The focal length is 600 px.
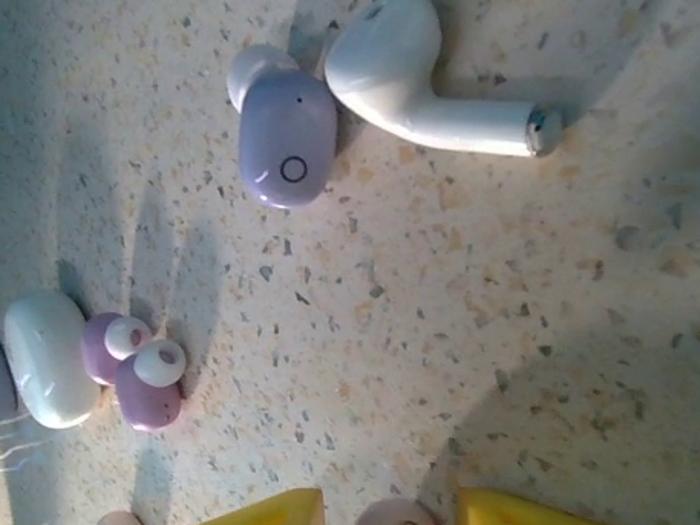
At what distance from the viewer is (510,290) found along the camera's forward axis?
0.079m

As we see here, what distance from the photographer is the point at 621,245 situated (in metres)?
0.067

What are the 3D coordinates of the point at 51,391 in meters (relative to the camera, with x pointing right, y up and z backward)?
(-0.097, -0.042, -0.197)

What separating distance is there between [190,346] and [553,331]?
104 mm

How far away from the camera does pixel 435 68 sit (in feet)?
0.268

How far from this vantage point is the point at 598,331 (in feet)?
0.232

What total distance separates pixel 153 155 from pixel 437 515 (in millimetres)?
107

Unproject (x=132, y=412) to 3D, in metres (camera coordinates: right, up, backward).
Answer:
(-0.056, -0.039, -0.155)

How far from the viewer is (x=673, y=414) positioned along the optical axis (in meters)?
0.065

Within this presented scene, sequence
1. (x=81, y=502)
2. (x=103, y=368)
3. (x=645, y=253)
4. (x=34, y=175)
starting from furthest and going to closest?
(x=81, y=502)
(x=34, y=175)
(x=103, y=368)
(x=645, y=253)

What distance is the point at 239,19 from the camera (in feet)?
0.375

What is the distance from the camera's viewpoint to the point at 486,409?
8.5 cm

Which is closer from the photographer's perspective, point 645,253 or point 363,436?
point 645,253

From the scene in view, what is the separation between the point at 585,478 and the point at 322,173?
5.8 cm

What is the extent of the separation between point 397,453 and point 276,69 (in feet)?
0.216

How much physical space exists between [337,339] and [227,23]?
0.064 m

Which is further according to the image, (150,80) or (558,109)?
(150,80)

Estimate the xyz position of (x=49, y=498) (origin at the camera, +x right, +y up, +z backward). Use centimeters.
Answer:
(-15.7, -12.4, -31.3)

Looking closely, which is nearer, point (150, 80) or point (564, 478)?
point (564, 478)

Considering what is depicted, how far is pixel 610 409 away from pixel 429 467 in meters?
0.035

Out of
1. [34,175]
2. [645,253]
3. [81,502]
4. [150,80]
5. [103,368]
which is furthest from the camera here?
[81,502]

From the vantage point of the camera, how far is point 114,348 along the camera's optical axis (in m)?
0.166

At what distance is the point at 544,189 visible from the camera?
7.3 cm
